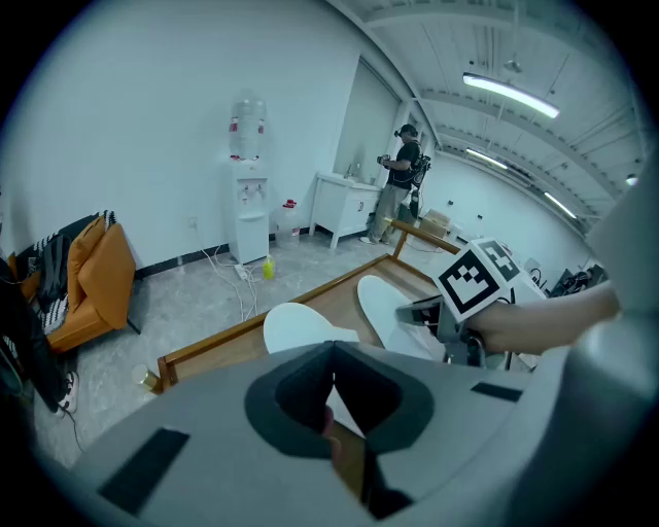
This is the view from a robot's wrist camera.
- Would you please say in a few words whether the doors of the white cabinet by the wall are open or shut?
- They look shut.
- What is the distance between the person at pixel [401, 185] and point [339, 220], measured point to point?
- roughly 0.95 metres
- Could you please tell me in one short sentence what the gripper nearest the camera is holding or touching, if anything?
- It appears to be touching a thin white object, though its jaws hide most of it.
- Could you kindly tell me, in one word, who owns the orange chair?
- Unknown
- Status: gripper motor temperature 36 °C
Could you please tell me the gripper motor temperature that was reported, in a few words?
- 36 °C
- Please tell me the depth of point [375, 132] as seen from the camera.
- Depth: 2.00 metres.
